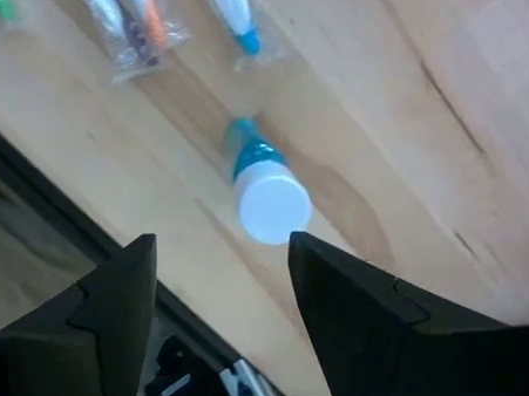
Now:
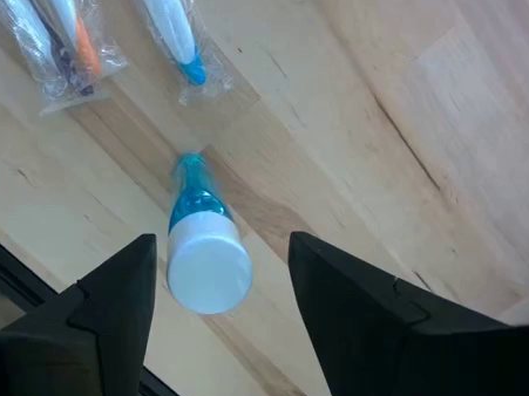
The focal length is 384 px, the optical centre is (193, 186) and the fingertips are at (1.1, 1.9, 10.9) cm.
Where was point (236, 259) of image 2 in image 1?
[297, 194]
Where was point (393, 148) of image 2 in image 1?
[437, 113]
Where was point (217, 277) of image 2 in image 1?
[278, 209]
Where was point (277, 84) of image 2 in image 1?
[326, 52]
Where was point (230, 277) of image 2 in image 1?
[293, 207]
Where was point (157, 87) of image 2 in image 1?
[215, 57]
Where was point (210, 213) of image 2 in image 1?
[270, 162]
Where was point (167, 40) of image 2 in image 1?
[225, 13]
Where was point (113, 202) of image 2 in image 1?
[171, 162]
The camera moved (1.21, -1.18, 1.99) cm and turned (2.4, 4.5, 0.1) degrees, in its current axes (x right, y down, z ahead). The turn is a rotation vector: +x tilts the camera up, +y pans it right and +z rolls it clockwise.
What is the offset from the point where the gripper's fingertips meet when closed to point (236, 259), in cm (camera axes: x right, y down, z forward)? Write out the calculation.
Same point in image 1: (297, 194)
Lens distortion: small
Corrected for the turn = (297, 194) rotated by (-2.4, -4.5, -0.1) degrees = (265, 210)
Shift in y = 210 - 259 = -49 px
Pixels from centre = 210 - 186 = 24 px
Depth = (focal length * move down - pixels from centre * move ahead) / shift = (384 * (-1.18) - 24 * 1.99) / (-49) = (-453.12 - 47.76) / (-49) = -500.88 / (-49) = 10.2 cm
Right of the camera = (x - centre x) * depth / focal length = (236 - 193) * 10.2 / 384 = 1.1 cm
Down from the camera = (y - centre y) * depth / focal length = (259 - 186) * 10.2 / 384 = 1.9 cm
Offset = (right, down, depth) - fingertips = (1.1, 1.9, 10.2) - (1.1, 1.9, 10.9) = (0.0, 0.0, -0.7) cm
Would closing now pinch that exact spot? yes
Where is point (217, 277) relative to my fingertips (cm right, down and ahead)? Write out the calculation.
Same point in image 1: (278, 209)
Lens distortion: small
Corrected for the turn = (278, 209) rotated by (-2.4, -4.5, -0.1) degrees = (247, 225)
Shift in y = 225 - 277 = -52 px
Pixels from centre = 225 - 186 = 39 px
Depth = (focal length * move down - pixels from centre * move ahead) / shift = (384 * (-1.18) - 39 * 1.99) / (-52) = (-453.12 - 77.61) / (-52) = -530.73 / (-52) = 10.2 cm
Right of the camera = (x - centre x) * depth / focal length = (217 - 193) * 10.2 / 384 = 0.6 cm
Down from the camera = (y - centre y) * depth / focal length = (277 - 186) * 10.2 / 384 = 2.4 cm
Offset = (right, down, depth) - fingertips = (0.6, 2.4, 10.2) - (1.1, 1.9, 10.9) = (-0.5, 0.5, -0.7) cm
Would closing now pinch that exact spot? yes
